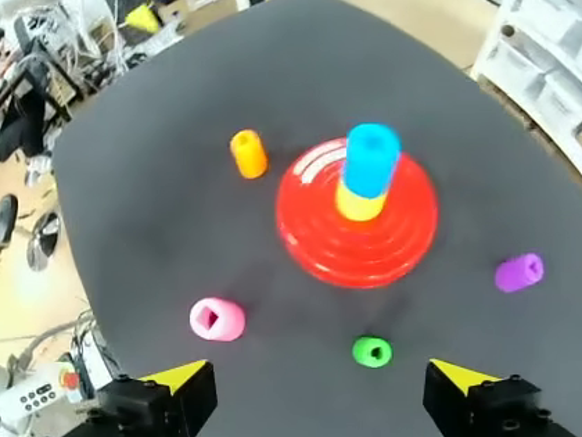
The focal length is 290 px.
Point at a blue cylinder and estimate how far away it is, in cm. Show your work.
Location: (372, 143)
Edge pixels: (347, 157), (395, 165)
Size in pixels = sqrt((395 - 347)^2 + (165 - 157)^2) = 49 px
True size: about 3.6 cm
Depth = focal length * true size / size in pixels = 290 * 3.6 / 49 = 21.3 cm
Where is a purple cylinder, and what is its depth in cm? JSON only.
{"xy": [520, 272], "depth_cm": 26.2}
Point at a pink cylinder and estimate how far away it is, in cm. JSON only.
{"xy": [222, 328], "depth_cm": 23.0}
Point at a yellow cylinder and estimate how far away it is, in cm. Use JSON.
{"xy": [245, 146], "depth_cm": 27.7}
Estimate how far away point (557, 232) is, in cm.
31.8
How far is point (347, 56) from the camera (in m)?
0.388
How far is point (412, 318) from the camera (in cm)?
28.9
